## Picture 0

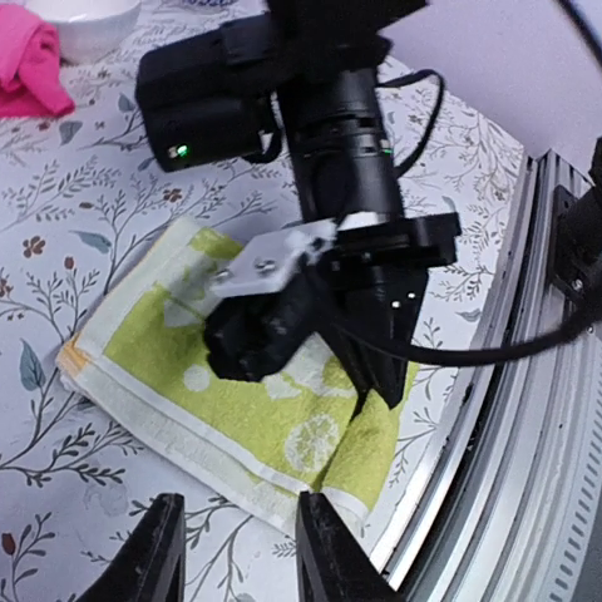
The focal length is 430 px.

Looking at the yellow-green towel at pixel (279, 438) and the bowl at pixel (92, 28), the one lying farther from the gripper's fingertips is the bowl.
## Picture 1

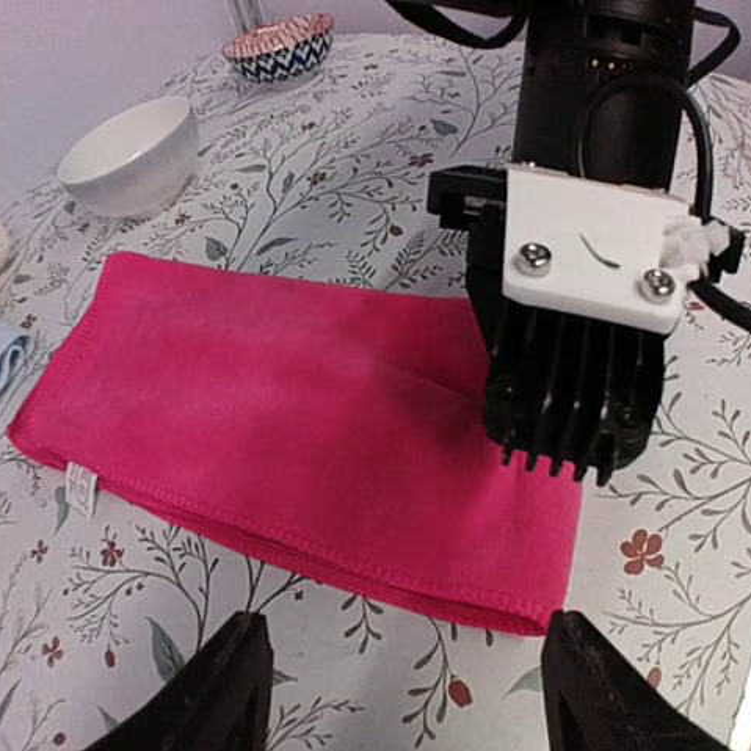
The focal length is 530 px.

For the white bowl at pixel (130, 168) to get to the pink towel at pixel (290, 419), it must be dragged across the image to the right.
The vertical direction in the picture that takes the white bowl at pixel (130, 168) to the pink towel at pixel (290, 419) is down.
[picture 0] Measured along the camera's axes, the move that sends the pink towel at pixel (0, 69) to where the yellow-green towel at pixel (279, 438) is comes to 203 mm to the right, 246 mm down and 48 mm back.
